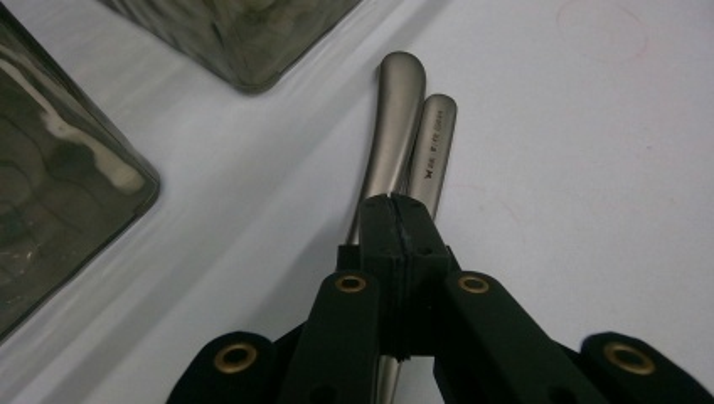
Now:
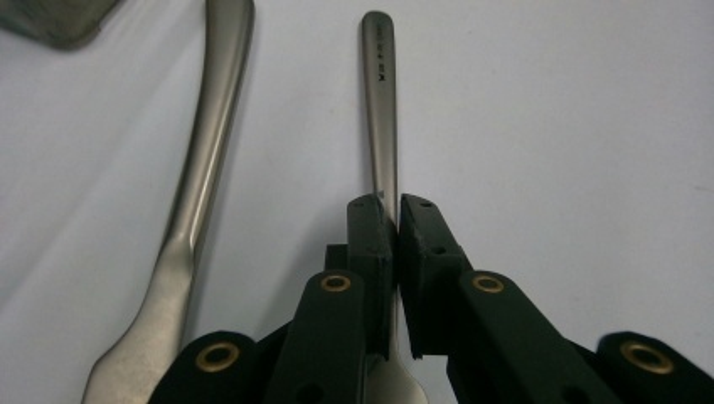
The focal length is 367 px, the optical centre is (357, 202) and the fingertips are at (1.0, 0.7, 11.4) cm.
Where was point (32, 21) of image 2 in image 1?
[230, 67]
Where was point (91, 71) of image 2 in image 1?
[263, 117]
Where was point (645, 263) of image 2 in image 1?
out of view
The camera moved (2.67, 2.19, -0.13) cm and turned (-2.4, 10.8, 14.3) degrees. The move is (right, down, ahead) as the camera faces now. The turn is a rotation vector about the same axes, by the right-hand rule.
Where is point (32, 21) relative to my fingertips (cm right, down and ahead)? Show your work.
Match in image 1: (230, 67)
Lens distortion: small
With the camera's turn undone = (230, 67) rotated by (2.4, -10.8, -14.3) degrees = (108, 84)
Parallax in x = 108 - 32 = 76 px
Pixels from centre = 108 - 357 = -249 px
Depth = (focal length · move right - pixels from centre · move ahead) / parallax = (367 · 2.67 - (-249) · (-0.13)) / 76 = (979.89 - 32.37) / 76 = 947.52 / 76 = 12.5 cm
Right of the camera = (x - centre x) · depth / focal length = (32 - 357) · 12.5 / 367 = -11.1 cm
Down from the camera = (y - centre y) · depth / focal length = (21 - 202) · 12.5 / 367 = -6.2 cm
Offset = (right, down, depth) - fingertips = (-11.1, -6.2, 12.5) - (1.0, 0.7, 11.4) = (-12.1, -6.9, 1.1) cm
If I closed now, would that point be between the fingertips? no
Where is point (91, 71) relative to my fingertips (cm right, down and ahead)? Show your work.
Match in image 1: (263, 117)
Lens distortion: small
With the camera's turn undone = (263, 117) rotated by (2.4, -10.8, -14.3) degrees = (162, 131)
Parallax in x = 162 - 91 = 71 px
Pixels from centre = 162 - 357 = -195 px
Depth = (focal length · move right - pixels from centre · move ahead) / parallax = (367 · 2.67 - (-195) · (-0.13)) / 71 = (979.89 - 25.35) / 71 = 954.54 / 71 = 13.4 cm
Right of the camera = (x - centre x) · depth / focal length = (91 - 357) · 13.4 / 367 = -9.7 cm
Down from the camera = (y - centre y) · depth / focal length = (71 - 202) · 13.4 / 367 = -4.8 cm
Offset = (right, down, depth) - fingertips = (-9.7, -4.8, 13.4) - (1.0, 0.7, 11.4) = (-10.7, -5.5, 2.0) cm
If I closed now, would that point be between the fingertips? no
